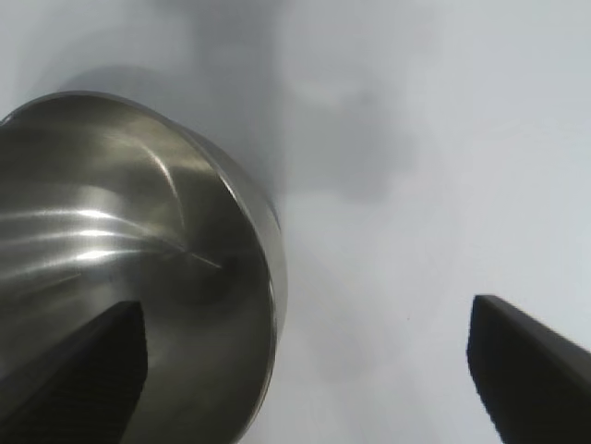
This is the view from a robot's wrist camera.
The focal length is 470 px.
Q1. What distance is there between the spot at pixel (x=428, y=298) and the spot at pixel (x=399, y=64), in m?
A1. Around 0.139 metres.

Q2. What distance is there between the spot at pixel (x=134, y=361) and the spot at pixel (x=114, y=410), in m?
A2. Around 0.012 metres.

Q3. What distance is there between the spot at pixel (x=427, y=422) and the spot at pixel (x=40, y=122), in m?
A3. Around 0.281 metres.

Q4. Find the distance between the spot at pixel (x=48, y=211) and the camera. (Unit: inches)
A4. It's 12.1 inches away.

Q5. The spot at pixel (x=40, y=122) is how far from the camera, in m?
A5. The camera is 0.258 metres from the spot at pixel (x=40, y=122).

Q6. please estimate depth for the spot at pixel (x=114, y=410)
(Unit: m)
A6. Roughly 0.103 metres.

